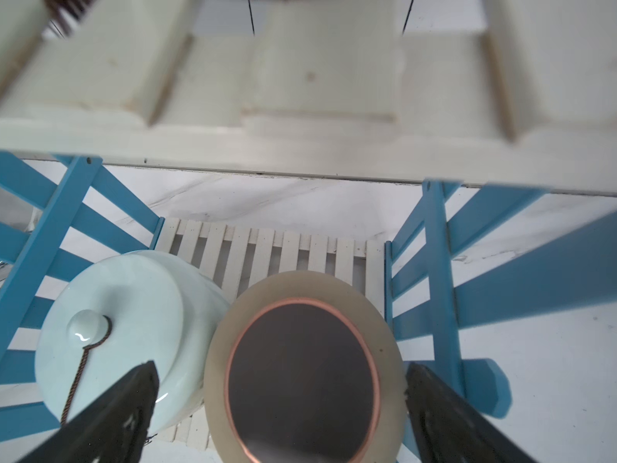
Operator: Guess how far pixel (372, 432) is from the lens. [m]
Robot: about 0.114 m
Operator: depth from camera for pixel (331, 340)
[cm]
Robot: about 12.7 cm
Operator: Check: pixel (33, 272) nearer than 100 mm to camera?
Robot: no
